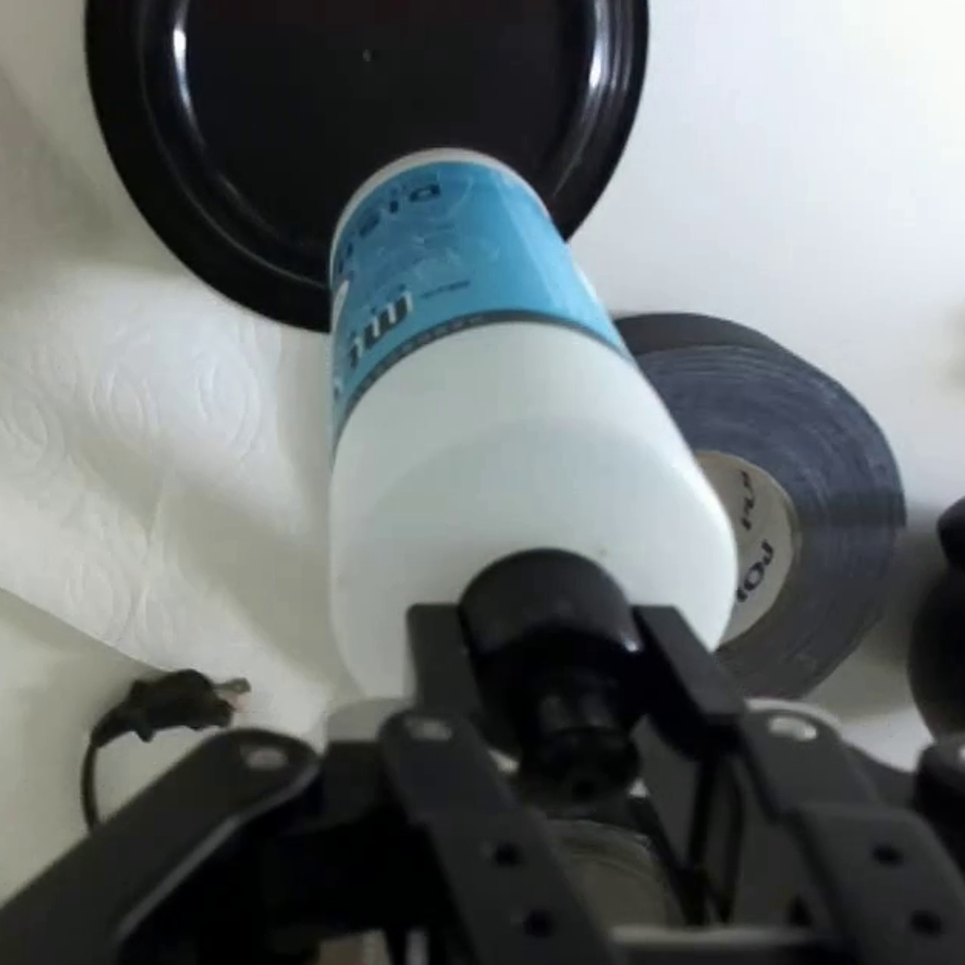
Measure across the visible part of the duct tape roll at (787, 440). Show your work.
True size ~ 12.9 cm
Edges: (735, 324), (838, 664)
Apparent size = sqrt((838 - 735)**2 + (664 - 324)**2) = 355 px
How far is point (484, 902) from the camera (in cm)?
9.1
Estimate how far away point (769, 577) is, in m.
0.403
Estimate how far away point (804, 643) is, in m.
0.405
